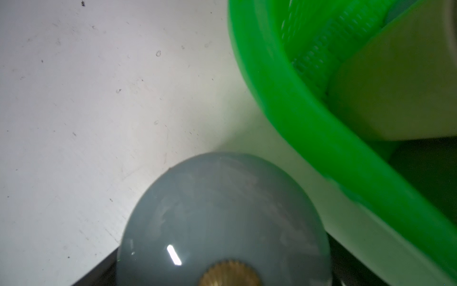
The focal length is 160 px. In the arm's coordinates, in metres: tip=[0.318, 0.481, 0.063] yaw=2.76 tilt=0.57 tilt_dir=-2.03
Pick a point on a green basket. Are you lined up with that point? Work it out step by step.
Green basket: at (280, 42)
Spot straight below the gripper: (226, 209)
Error right in the picture ~ 0.013 m
Error up in the picture ~ 0.077 m
Picture right, in the arm's axes = (cos(yaw), sin(yaw)) = (cos(2.76), sin(2.76)) = (-0.928, 0.372)
Picture up, in the arm's axes = (-sin(yaw), cos(yaw)) = (-0.372, -0.928)
Move = error right * picture right + error up * picture up = 0.013 * (-0.928, 0.372) + 0.077 * (-0.372, -0.928) = (-0.041, -0.067) m
Target = tip + move = (0.318, 0.481) + (-0.041, -0.067) = (0.277, 0.414) m
Length of the move = sqrt((-0.041)**2 + (-0.067)**2) = 0.079 m
Lined up (within 0.02 m)? 0.079 >= 0.02, so no
